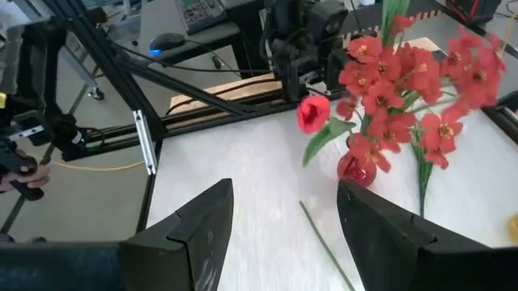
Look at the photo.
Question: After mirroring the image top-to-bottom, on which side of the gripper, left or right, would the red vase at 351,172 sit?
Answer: right

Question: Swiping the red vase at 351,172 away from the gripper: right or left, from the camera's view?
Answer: right

